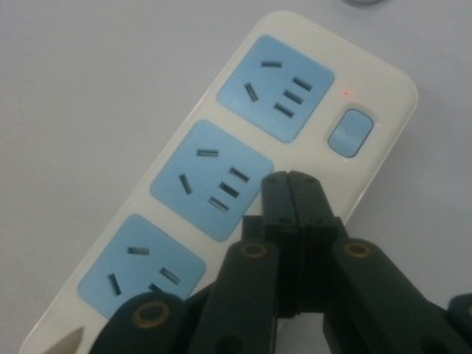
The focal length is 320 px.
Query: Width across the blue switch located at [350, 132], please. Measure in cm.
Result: 1.1 cm.
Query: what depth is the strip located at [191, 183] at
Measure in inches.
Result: 4.5 in.
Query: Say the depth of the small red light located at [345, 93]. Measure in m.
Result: 0.119 m.
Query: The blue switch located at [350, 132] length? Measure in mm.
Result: 18 mm.
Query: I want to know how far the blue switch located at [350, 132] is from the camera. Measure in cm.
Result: 11.6 cm.
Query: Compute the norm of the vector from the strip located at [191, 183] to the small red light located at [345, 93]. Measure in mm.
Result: 66 mm.
